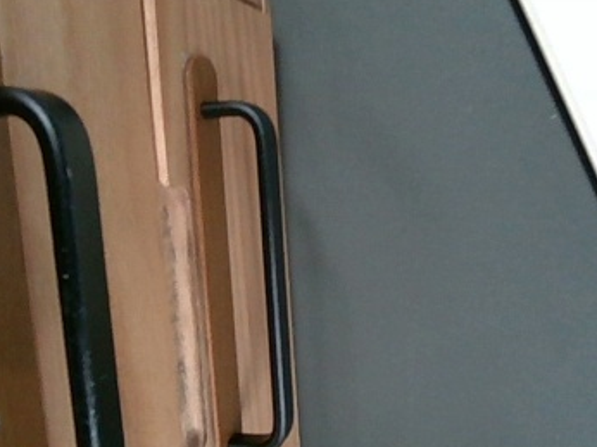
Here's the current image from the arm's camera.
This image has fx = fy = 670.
1. How far is the surface at 123,62 from where the picture was taken?
about 25 cm
2. Quick one: depth of the surface at 337,144?
about 43 cm
3. Please determine whether the surface at 502,42 is closer to the camera than the surface at 173,87.
nope
4. Estimate depth: the surface at 401,26.
about 40 cm
5. In this image, is the surface at 458,301 over 90 cm away from the camera?
nope
